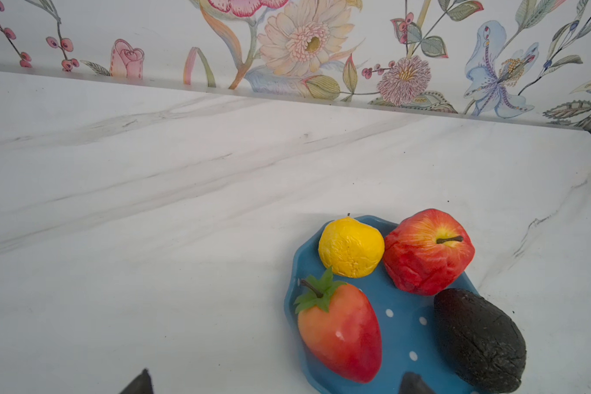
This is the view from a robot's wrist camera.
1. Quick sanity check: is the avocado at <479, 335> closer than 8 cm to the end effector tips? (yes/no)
No
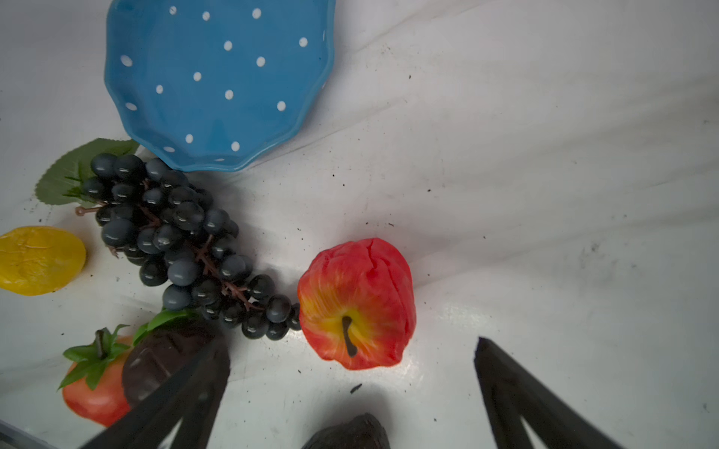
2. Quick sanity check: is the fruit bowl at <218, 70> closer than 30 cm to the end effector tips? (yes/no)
Yes
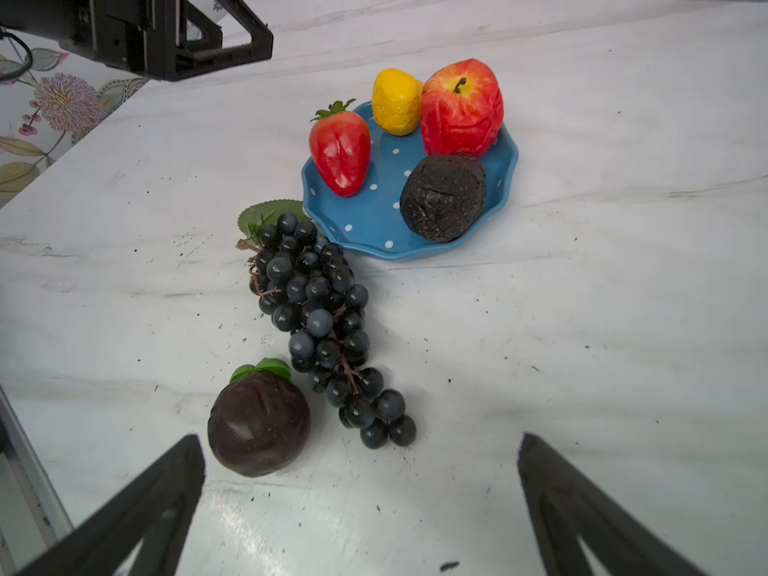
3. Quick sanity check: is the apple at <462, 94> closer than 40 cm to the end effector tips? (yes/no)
Yes
